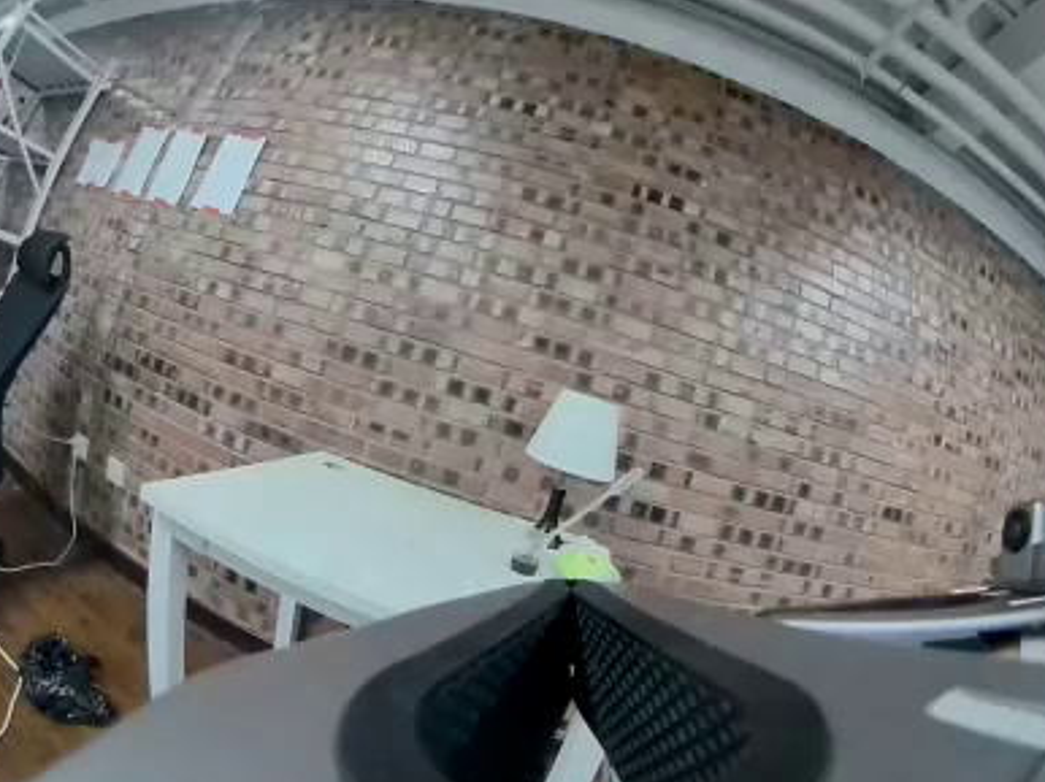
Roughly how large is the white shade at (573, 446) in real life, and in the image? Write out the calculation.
True span: about 17.6 cm
Edges: (566, 474), (588, 396)
Span in the image = sqrt((588 - 566)^2 + (474 - 396)^2) = 81 px
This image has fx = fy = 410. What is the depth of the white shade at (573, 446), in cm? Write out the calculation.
Depth = focal length * true span / span in the image = 410 * 17.6 / 81 = 89.1 cm
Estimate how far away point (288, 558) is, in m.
0.47
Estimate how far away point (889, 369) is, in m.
1.20
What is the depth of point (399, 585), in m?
0.52
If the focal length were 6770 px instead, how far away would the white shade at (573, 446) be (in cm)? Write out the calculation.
Depth = focal length * true span / span in the image = 6770 * 17.6 / 81 = 1471.0 cm
